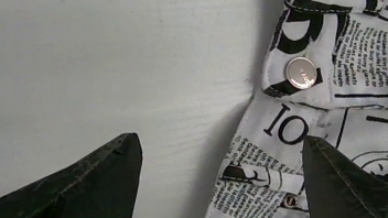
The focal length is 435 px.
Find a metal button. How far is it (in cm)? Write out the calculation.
Pixel: (302, 73)
Endpoints: (300, 57), (300, 90)
Apparent size = 90 - 57 = 33 px
Real size ≈ 1.7 cm
Depth = focal length * real size / apparent size = 435 * 1.7 / 33 = 22.4 cm
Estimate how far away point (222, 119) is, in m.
0.246
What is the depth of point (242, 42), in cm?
24.0
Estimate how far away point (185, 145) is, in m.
0.243
